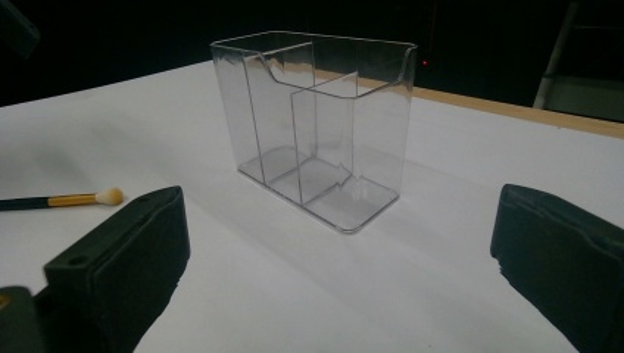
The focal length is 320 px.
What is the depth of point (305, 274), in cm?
17.3
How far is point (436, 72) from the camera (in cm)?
188.1
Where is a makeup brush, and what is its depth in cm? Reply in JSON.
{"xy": [111, 196], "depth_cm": 23.2}
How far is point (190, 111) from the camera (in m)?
0.406
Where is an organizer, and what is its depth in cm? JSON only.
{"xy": [303, 100], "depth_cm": 17.1}
